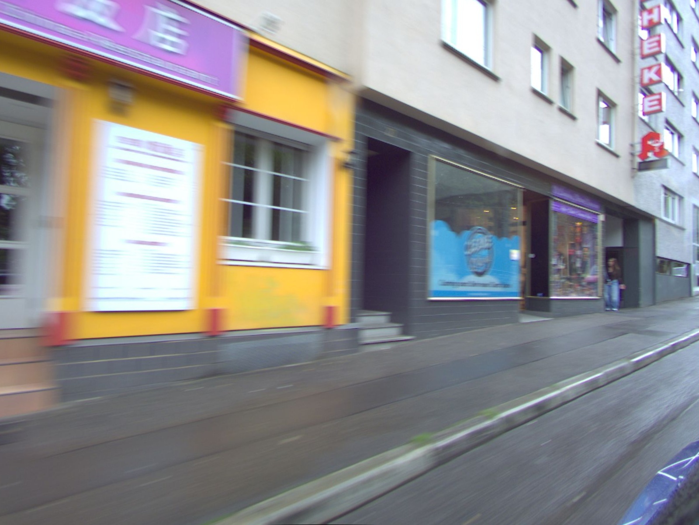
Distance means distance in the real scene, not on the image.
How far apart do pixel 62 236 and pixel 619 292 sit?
595 inches

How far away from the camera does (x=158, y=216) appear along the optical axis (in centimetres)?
425

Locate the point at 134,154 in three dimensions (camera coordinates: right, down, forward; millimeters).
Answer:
(-2067, -1003, 4049)

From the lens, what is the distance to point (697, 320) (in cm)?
1158

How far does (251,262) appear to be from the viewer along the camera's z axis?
516cm

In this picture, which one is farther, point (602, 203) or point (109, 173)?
point (602, 203)

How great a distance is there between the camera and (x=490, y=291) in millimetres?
8631

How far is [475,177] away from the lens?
28.8ft

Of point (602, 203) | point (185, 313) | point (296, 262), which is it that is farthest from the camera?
point (602, 203)

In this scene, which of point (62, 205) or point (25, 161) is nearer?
point (62, 205)

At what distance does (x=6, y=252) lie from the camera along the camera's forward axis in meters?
4.35

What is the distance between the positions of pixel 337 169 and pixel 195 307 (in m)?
2.58

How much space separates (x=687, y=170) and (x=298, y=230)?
2128 centimetres

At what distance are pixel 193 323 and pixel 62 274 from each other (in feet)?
4.32

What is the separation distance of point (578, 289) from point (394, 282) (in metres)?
8.04

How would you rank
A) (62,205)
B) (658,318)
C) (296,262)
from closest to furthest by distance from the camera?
(62,205) → (296,262) → (658,318)

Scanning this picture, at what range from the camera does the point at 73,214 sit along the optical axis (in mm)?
3690

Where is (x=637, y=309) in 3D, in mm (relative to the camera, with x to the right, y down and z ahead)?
(9136, 1429, 14408)

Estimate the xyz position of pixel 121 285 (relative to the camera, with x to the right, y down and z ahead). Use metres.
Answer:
(-2.16, 0.21, 3.98)

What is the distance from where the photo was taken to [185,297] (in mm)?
4443

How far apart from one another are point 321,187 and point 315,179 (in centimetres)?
19

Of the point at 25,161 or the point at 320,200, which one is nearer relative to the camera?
the point at 25,161

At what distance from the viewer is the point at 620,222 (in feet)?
52.8
